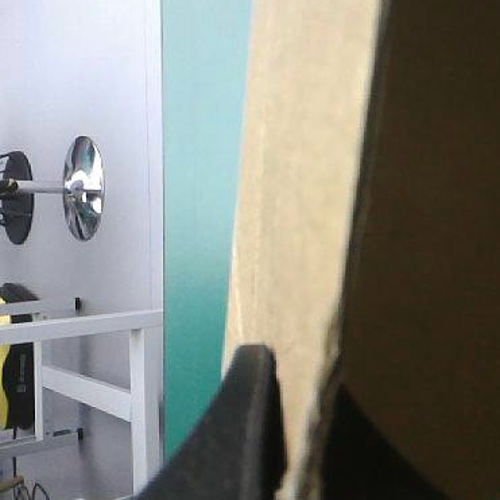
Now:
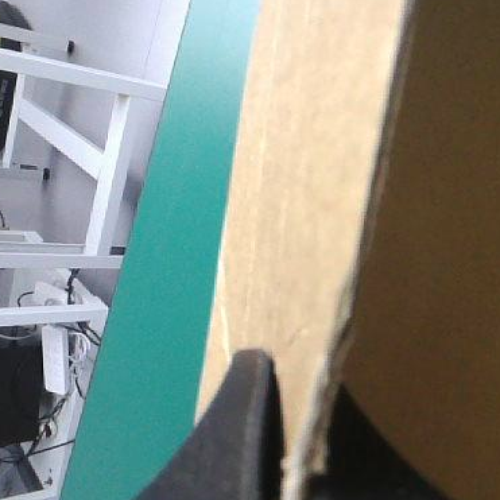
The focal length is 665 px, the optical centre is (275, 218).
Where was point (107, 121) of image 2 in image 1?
[127, 361]
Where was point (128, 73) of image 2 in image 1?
[136, 308]
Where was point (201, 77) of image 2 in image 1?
[188, 275]
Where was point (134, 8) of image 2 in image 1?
[126, 249]
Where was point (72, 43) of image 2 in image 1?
[78, 299]
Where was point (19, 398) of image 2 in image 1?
out of view
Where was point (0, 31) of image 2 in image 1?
[9, 310]
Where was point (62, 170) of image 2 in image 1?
[95, 424]
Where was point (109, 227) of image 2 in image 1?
[154, 467]
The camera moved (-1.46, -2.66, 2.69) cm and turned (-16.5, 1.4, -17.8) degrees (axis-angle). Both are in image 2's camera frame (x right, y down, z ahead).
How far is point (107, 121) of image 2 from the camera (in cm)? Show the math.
Same point in image 1: (127, 361)
Lens distortion: small
Without the rotation = (127, 361) rotated by (16.5, -1.4, 17.8) degrees = (105, 116)
Shift in y = 116 - 121 = -5 px, too small to triangulate
Estimated depth ≈ 266.4 cm
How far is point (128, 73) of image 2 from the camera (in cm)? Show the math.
Same point in image 1: (136, 308)
Lens distortion: small
Without the rotation = (136, 308) rotated by (16.5, -1.4, 17.8) degrees = (126, 68)
Shift in y = 68 - 73 = -5 px, too small to triangulate
Estimated depth ≈ 261.2 cm
